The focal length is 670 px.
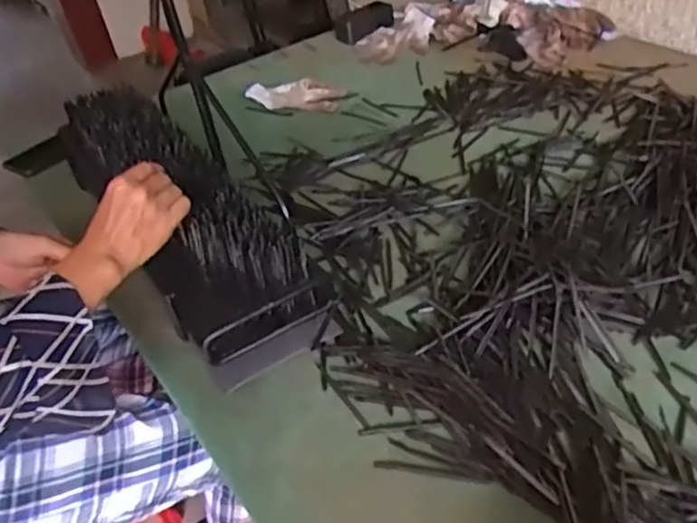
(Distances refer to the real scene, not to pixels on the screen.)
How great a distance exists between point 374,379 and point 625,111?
2.125 ft

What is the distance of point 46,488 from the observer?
71.8 centimetres

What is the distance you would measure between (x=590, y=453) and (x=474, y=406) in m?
0.11

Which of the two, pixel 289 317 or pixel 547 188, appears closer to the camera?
pixel 289 317

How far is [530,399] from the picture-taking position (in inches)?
25.31

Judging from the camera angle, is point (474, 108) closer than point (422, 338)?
No

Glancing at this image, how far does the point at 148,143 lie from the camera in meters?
0.98

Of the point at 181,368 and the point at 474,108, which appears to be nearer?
the point at 181,368

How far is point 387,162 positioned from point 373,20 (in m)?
0.54

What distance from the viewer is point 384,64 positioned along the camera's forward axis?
4.291 ft

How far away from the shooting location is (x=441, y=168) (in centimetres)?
100.0

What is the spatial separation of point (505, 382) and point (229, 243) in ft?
1.07

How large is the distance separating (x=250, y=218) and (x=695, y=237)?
51.5 centimetres

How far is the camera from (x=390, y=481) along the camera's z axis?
0.61 m

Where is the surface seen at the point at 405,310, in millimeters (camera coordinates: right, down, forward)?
(66, 57, 774)

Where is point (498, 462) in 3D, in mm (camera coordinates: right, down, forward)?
(136, 182, 599)

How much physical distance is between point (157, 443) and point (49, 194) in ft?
1.80

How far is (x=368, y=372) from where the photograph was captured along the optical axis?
27.93 inches

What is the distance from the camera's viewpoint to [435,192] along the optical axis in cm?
95.1

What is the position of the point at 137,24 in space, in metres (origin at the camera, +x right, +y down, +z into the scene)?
(-0.827, -0.934, 2.692)

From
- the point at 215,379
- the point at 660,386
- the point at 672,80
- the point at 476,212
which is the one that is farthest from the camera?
the point at 672,80

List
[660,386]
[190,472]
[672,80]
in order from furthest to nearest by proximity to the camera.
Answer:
[672,80] → [190,472] → [660,386]

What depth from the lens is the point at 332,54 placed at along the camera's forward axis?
1.37 metres
